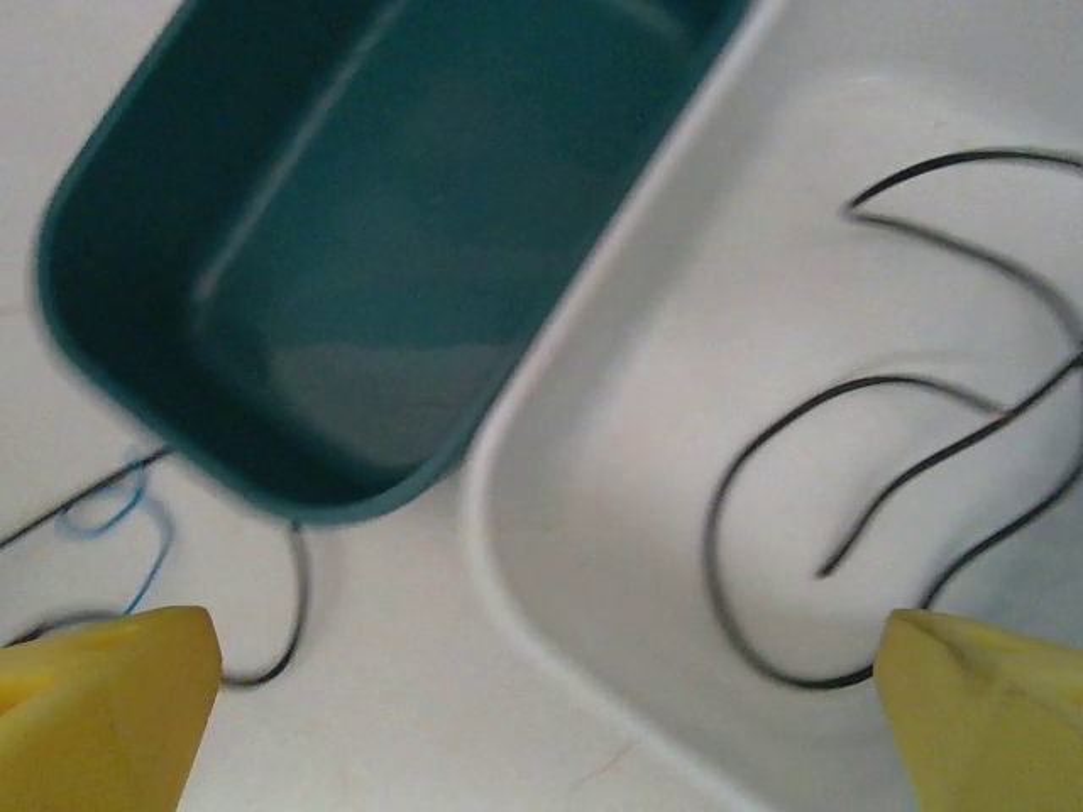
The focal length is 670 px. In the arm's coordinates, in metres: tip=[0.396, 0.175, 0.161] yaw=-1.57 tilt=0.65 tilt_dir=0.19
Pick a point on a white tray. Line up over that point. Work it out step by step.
White tray: pixel (728, 300)
Spot straight below the gripper: (603, 569)
Gap right in the picture ≈ 0.045 m
Gap up in the picture ≈ 0.095 m
Picture right, in the arm's axes = (cos(yaw), sin(yaw)) = (cos(-1.57), sin(-1.57)) = (0.001, -1.000)
Picture up, in the arm's axes = (-sin(yaw), cos(yaw)) = (1.000, 0.001)
Move = gap right · picture right + gap up · picture up = 0.045 · (0.001, -1.000) + 0.095 · (1.000, 0.001) = (0.095, -0.045) m
Target = tip + move = (0.396, 0.175) + (0.095, -0.045) = (0.491, 0.130) m
Length of the move = √(0.095² + (-0.045)²) = 0.105 m
Lined up already (within 0.02 m)? 0.105 ≥ 0.02, so no
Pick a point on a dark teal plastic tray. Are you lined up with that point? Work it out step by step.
Dark teal plastic tray: pixel (325, 219)
Spot straight below the gripper: (603, 569)
Gap right in the picture ≈ -0.111 m
Gap up in the picture ≈ 0.137 m
Picture right, in the arm's axes = (cos(yaw), sin(yaw)) = (cos(-1.57), sin(-1.57)) = (0.001, -1.000)
Picture up, in the arm's axes = (-sin(yaw), cos(yaw)) = (1.000, 0.001)
Move = gap right · picture right + gap up · picture up = -0.111 · (0.001, -1.000) + 0.137 · (1.000, 0.001) = (0.137, 0.111) m
Target = tip + move = (0.396, 0.175) + (0.137, 0.111) = (0.533, 0.286) m
Length of the move = √(0.137² + 0.111²) = 0.176 m
Lined up (within 0.02 m)? 0.176 ≥ 0.02, so no
